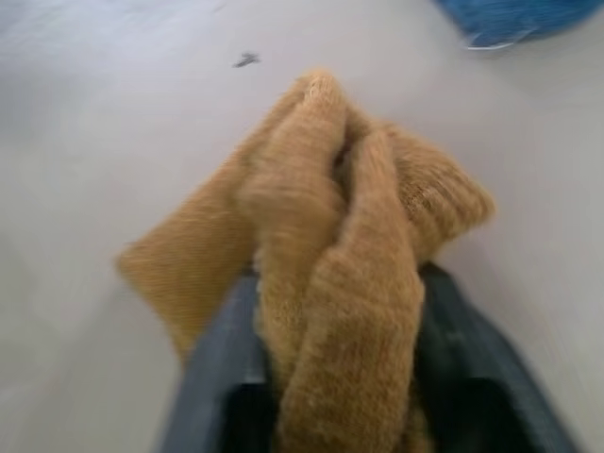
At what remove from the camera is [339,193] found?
77 millimetres

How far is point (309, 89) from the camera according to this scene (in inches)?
3.70

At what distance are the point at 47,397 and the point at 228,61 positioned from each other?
0.396ft

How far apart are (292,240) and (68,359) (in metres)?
0.074

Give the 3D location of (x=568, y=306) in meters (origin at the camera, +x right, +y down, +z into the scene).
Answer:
(0.063, 0.019, 0.086)

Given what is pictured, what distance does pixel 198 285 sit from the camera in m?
0.090

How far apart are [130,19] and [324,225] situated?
14.7 centimetres

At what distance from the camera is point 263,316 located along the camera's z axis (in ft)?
0.210

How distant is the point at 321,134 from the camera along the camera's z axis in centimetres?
8.4

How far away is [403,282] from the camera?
0.061 meters

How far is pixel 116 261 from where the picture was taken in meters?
0.091

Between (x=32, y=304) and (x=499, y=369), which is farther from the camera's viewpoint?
(x=32, y=304)

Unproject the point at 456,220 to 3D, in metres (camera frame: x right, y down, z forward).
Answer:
(0.033, -0.001, 0.077)

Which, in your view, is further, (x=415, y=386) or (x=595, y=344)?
(x=595, y=344)

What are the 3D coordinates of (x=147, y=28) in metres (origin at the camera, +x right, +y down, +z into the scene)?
(-0.062, -0.083, 0.155)

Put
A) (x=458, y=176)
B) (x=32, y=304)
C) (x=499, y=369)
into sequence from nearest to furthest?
(x=499, y=369) < (x=458, y=176) < (x=32, y=304)

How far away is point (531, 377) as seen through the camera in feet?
0.191

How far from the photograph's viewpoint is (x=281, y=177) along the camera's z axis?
0.249 feet

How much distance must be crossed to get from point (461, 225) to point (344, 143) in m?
0.032

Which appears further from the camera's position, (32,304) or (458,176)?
(32,304)

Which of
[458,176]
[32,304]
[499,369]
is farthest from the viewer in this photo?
[32,304]

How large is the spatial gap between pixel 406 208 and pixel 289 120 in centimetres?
3.4

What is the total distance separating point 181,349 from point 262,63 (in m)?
0.102
